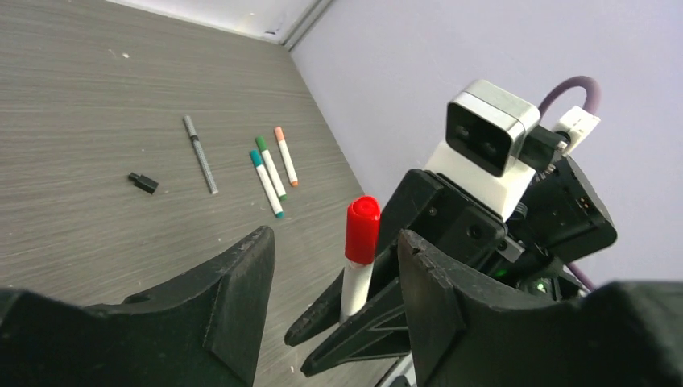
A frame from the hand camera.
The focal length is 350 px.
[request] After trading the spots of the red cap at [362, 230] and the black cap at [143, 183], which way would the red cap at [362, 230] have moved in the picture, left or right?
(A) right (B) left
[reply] B
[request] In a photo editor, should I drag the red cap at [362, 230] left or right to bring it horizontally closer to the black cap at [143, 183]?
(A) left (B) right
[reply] A
